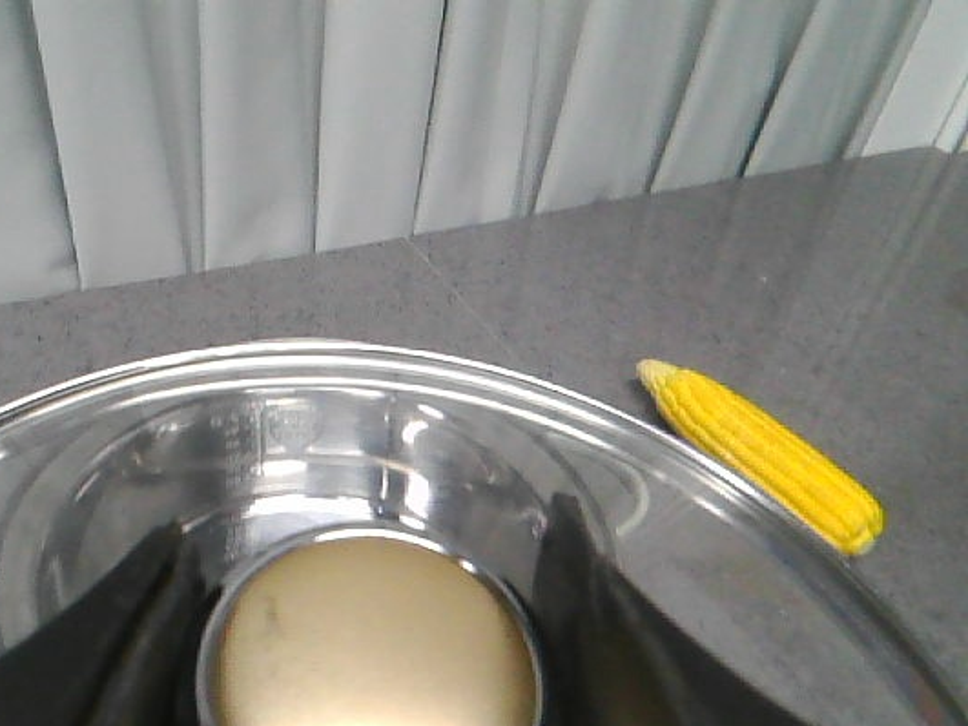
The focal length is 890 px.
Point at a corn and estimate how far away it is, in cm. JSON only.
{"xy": [702, 409], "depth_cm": 57.3}
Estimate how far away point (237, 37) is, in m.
0.608
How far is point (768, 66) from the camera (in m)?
0.851
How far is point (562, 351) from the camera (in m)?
0.672
